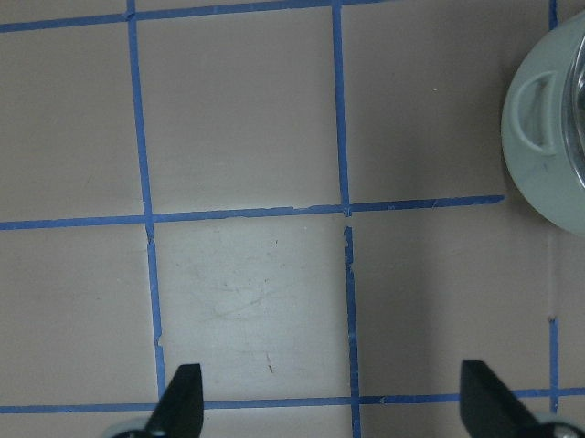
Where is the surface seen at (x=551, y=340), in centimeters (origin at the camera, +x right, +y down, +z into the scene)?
(29.7, 14.4, 50.4)

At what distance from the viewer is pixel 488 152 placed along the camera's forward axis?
481 mm

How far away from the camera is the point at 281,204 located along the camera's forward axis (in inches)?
19.61

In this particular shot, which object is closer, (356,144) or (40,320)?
(356,144)

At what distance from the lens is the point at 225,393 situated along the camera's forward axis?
52.5cm

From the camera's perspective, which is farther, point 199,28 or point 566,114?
point 199,28

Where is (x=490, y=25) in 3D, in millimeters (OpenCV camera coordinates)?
(207, -212, 464)

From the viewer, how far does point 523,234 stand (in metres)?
0.491

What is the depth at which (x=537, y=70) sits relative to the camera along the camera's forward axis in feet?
1.337

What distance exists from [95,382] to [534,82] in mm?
590

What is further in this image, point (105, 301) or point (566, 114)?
point (105, 301)

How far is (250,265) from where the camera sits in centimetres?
50.6

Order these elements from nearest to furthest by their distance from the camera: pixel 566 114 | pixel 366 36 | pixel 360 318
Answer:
1. pixel 566 114
2. pixel 366 36
3. pixel 360 318

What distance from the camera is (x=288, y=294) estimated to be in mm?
508

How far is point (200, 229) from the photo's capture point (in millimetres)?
504

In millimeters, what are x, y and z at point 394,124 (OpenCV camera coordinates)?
(105, -107, 481)

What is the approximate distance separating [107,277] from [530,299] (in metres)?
0.503

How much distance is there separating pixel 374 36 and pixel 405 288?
0.288m

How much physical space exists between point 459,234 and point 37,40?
1.738ft

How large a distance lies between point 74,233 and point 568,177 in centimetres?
53.1

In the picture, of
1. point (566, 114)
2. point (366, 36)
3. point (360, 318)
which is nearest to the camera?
point (566, 114)

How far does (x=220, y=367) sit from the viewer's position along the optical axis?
1.710 feet

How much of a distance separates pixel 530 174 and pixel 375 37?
0.219m
